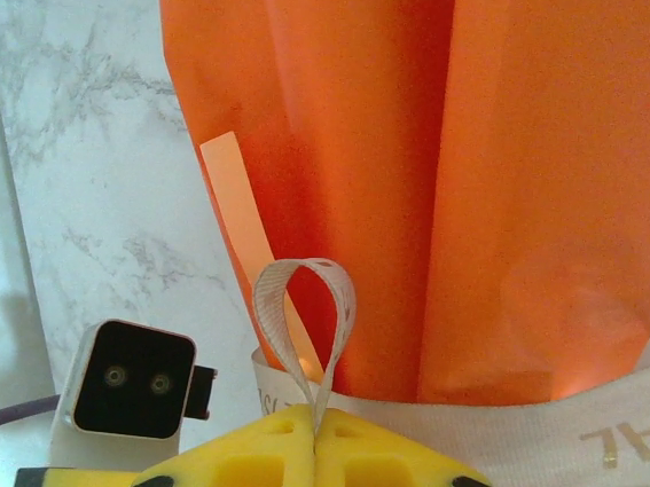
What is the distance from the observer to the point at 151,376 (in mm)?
164

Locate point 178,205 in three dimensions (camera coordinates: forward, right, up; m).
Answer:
(0.283, -0.093, 0.024)

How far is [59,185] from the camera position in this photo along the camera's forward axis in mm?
426

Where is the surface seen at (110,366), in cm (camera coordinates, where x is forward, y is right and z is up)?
(15.5, -7.6, -4.3)

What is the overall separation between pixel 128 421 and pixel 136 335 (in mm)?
30

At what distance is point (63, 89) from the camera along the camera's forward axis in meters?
0.379

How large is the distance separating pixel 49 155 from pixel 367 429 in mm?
460

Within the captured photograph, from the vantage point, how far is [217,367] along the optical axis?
28.5 centimetres

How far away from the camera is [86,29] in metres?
0.329

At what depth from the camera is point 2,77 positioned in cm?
48.6

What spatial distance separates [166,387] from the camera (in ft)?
0.547

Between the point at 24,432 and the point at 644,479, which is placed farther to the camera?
the point at 24,432

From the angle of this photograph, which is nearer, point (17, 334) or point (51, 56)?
point (51, 56)

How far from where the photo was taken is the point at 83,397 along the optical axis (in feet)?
0.479

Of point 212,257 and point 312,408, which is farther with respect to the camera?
point 212,257

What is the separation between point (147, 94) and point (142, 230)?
9.5 cm

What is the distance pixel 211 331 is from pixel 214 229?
68mm

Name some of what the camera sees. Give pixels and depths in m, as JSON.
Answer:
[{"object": "thin cream ribbon", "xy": [495, 438], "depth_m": 0.100}]
